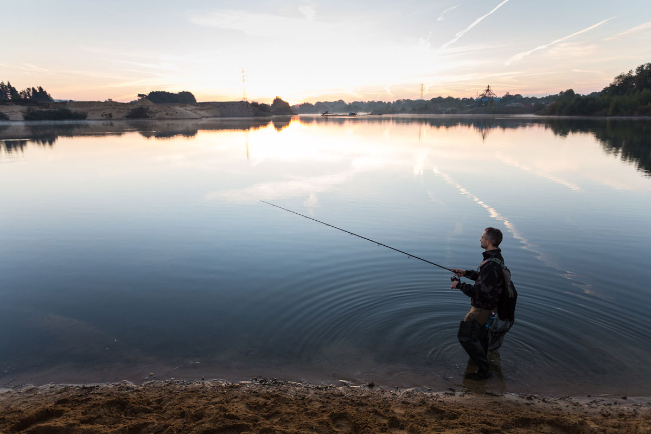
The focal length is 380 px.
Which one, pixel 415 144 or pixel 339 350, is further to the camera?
pixel 415 144

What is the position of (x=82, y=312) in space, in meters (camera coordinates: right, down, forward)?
(-4.64, 1.82, 7.31)

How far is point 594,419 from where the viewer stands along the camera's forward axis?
440 cm

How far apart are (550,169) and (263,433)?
2475cm

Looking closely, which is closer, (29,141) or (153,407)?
(153,407)

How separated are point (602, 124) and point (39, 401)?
91.8 meters

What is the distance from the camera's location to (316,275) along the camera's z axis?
888 cm

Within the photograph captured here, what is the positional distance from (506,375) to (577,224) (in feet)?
30.7

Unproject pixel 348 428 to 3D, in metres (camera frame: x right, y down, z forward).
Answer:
(0.25, 2.33, 4.22)

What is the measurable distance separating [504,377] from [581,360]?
137 cm

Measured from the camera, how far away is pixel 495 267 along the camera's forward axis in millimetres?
5086

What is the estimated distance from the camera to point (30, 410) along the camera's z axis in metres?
4.44

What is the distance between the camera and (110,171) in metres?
24.3

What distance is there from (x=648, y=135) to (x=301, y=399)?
55224mm

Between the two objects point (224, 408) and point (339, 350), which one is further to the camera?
point (339, 350)

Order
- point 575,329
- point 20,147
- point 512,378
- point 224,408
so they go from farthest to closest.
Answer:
point 20,147
point 575,329
point 512,378
point 224,408

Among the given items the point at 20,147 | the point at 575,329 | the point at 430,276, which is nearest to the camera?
the point at 575,329

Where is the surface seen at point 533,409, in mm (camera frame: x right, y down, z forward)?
(2534, 2356, 4680)

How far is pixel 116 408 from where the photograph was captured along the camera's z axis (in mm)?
4551

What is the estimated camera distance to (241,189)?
1878cm

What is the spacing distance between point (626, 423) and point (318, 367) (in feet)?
12.3

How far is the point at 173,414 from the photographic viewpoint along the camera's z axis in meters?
4.39

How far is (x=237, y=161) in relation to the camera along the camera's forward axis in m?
28.4
